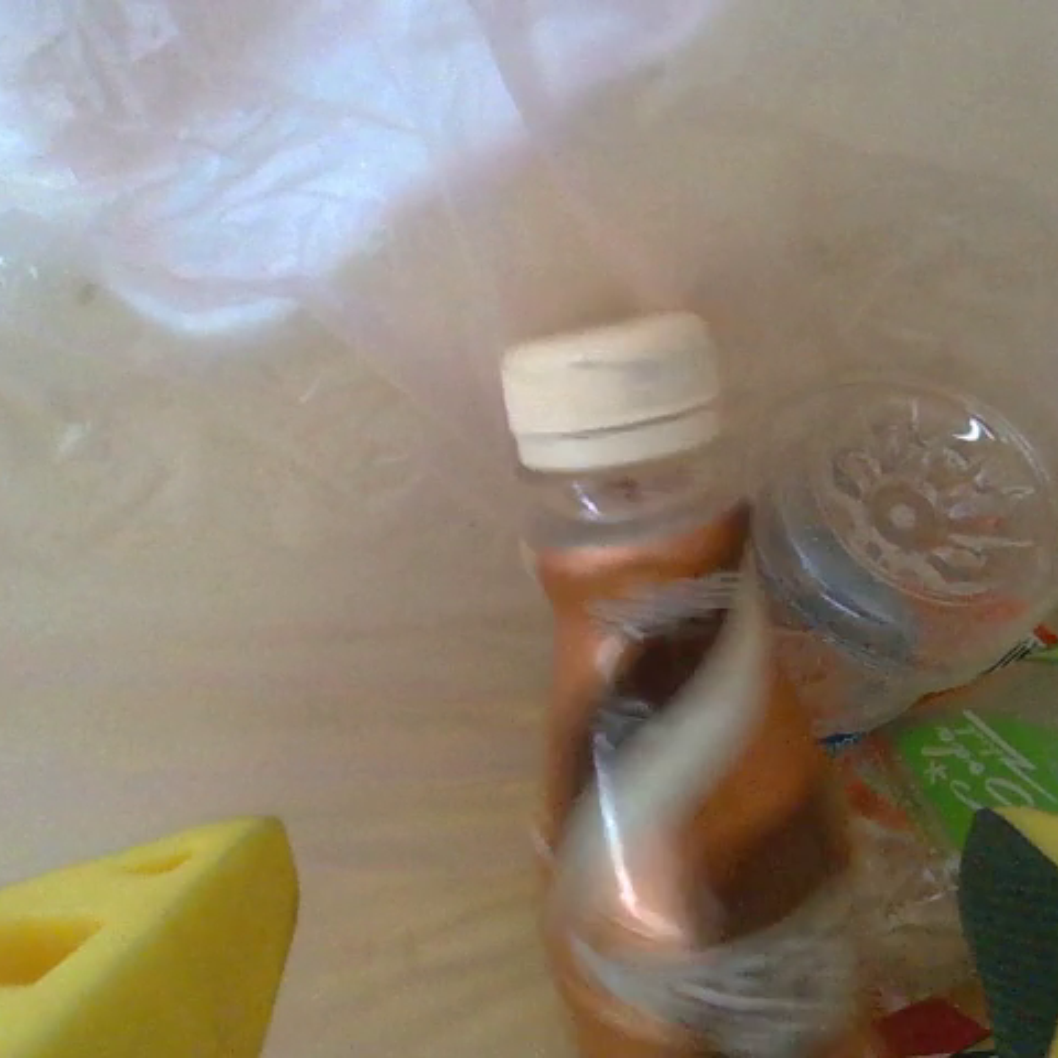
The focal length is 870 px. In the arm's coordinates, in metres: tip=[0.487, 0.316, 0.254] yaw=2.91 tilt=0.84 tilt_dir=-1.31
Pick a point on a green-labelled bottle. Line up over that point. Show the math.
Green-labelled bottle: at (1023, 759)
Where the gripper would land: (886, 801)
Error right in the image ≈ 0.030 m
Error up in the image ≈ 0.010 m
Image right, in the arm's axes = (cos(yaw), sin(yaw)) = (cos(2.91), sin(2.91)) = (-0.973, 0.230)
Image up, in the arm's axes = (-sin(yaw), cos(yaw)) = (-0.230, -0.973)
Move = error right × image right + error up × image up = 0.030 × (-0.973, 0.230) + 0.010 × (-0.230, -0.973) = (-0.031, -0.003) m
New position = tip + move = (0.487, 0.316) + (-0.031, -0.003) = (0.456, 0.313) m
Distance to move = √((-0.031)² + (-0.003)²) = 0.031 m
Lined up before moving (within 0.02 m)? 0.031 ≥ 0.02, so no
